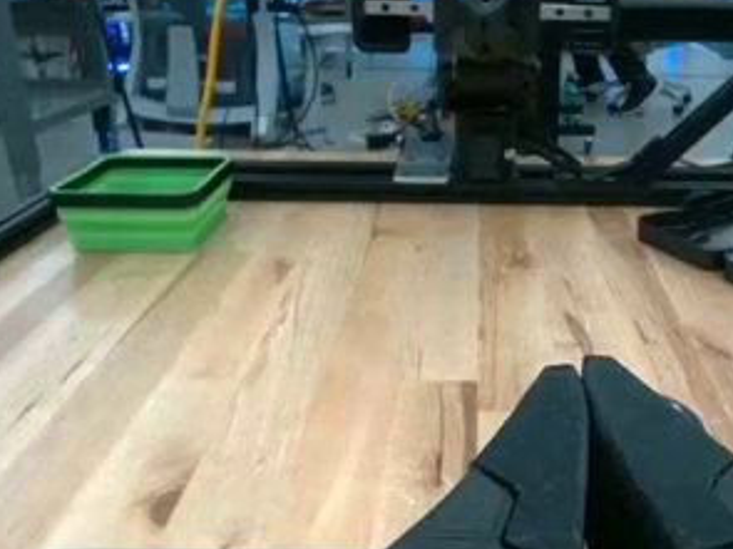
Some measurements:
Prompt: I want to know how far the spot at (127,132) is from the camera. Tell me briefly.
Response: In camera coordinates, the spot at (127,132) has a depth of 332.8 cm.

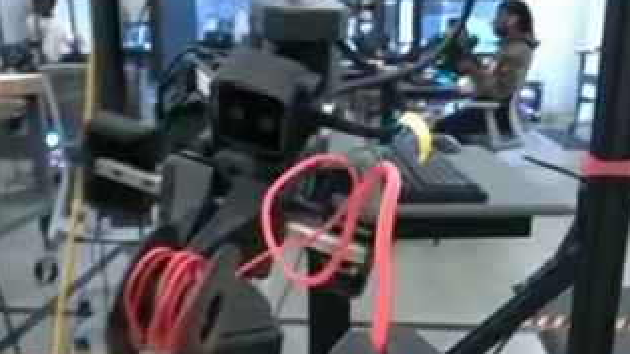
Prompt: I want to know how far the spot at (439,175) is from the camera. Tell me briefly.
Response: In camera coordinates, the spot at (439,175) has a depth of 112.8 cm.

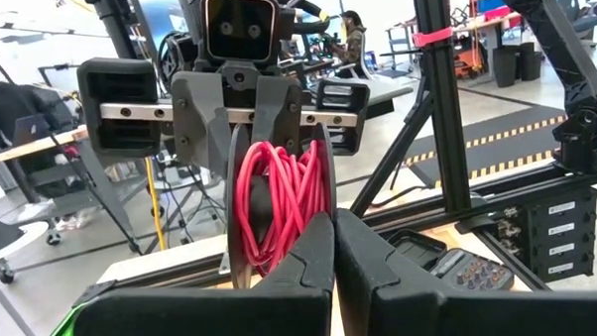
Prompt: I want to know how far the spot at (570,108) is from the camera. Tell me briefly.
Response: In camera coordinates, the spot at (570,108) has a depth of 53.9 cm.

